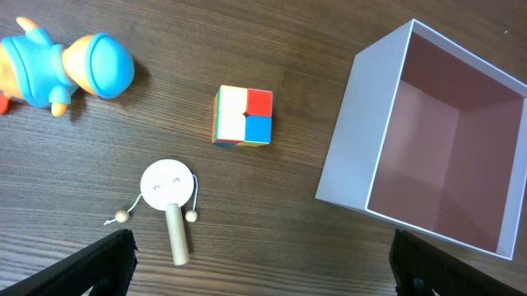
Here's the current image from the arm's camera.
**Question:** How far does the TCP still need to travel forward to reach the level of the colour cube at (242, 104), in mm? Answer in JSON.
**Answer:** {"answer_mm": 168}

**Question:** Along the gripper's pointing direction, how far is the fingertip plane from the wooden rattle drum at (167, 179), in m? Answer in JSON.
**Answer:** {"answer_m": 0.151}

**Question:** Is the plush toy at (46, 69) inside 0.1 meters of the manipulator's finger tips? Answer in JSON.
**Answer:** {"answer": false}

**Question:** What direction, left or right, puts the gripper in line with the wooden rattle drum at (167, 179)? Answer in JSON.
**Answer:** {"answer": "left"}

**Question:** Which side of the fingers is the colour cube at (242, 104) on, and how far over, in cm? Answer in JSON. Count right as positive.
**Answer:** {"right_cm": -1.9}

